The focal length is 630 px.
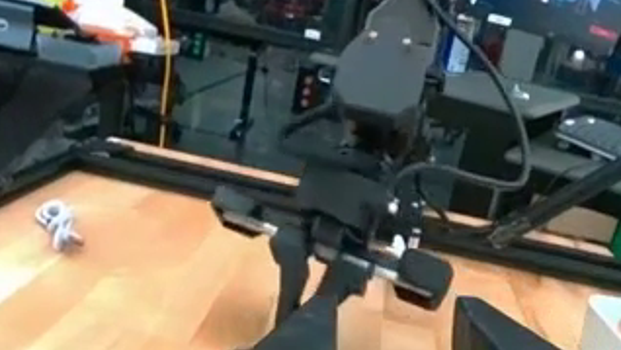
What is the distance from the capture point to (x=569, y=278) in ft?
2.41

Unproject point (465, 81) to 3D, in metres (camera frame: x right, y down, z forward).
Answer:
(0.318, -0.191, 1.294)

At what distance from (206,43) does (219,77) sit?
0.608 feet

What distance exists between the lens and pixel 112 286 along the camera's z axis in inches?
20.45

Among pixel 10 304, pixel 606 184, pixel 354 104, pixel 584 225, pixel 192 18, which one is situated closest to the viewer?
pixel 354 104

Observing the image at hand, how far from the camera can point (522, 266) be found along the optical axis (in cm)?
73.6

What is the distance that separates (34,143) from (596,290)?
217.2 cm

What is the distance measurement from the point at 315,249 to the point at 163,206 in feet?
1.05

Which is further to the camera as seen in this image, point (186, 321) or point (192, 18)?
point (192, 18)

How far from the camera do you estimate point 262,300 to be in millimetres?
547

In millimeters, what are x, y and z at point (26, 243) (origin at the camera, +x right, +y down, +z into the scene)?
(-249, 61, 561)

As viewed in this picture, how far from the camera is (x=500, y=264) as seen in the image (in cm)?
73.6

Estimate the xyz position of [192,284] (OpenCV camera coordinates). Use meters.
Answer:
(-0.102, 0.095, 0.547)

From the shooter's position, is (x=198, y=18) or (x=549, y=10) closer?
(x=549, y=10)

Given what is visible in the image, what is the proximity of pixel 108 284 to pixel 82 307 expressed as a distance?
0.04m

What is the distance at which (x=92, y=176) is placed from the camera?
30.17 inches

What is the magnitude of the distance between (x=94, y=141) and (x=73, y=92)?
167.2 cm

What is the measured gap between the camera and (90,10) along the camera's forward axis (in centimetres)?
215.6

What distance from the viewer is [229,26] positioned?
11.201 ft

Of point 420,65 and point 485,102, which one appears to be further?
point 485,102

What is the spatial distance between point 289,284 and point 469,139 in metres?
0.78

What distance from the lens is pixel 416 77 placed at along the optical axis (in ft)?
1.35

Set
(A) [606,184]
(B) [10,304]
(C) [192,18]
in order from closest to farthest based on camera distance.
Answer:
(B) [10,304]
(A) [606,184]
(C) [192,18]
